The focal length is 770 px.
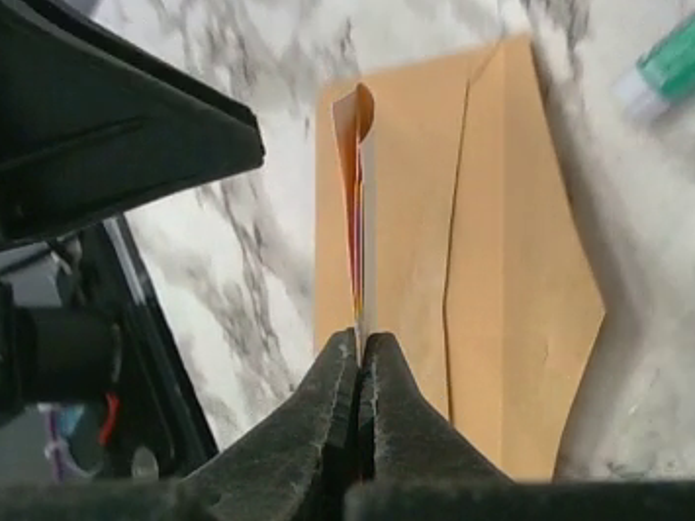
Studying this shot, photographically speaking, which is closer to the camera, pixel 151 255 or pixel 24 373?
pixel 24 373

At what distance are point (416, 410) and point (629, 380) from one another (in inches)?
7.41

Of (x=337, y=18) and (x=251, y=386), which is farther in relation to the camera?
(x=251, y=386)

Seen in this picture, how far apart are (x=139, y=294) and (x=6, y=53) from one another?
12.47 inches

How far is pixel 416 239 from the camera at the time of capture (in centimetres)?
33.9

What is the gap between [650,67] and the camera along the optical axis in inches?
9.67

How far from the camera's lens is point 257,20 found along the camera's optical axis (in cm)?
44.1

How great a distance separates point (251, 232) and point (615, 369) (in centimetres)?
22.8

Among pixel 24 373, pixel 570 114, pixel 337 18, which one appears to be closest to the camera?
pixel 570 114

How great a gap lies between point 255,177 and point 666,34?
239mm

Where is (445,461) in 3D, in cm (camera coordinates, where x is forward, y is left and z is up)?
(8.4, -1.1, -2.2)

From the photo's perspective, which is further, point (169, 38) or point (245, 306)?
point (169, 38)

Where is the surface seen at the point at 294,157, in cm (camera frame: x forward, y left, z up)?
(40.8, 2.7, 5.4)

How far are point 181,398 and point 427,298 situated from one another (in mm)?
203

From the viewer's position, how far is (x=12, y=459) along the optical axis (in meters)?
0.640

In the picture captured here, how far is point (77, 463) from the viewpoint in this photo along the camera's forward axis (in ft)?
1.852

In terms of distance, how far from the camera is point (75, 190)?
8.92 inches

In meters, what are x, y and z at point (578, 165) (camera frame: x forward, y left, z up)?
(0.284, -0.087, 0.036)

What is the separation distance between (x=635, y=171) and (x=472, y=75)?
88 millimetres

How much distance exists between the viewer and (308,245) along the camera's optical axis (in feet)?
1.299

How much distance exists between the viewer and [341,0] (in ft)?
1.276

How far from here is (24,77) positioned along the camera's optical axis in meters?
0.212

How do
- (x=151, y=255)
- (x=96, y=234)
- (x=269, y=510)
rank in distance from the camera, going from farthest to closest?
(x=96, y=234) > (x=151, y=255) > (x=269, y=510)
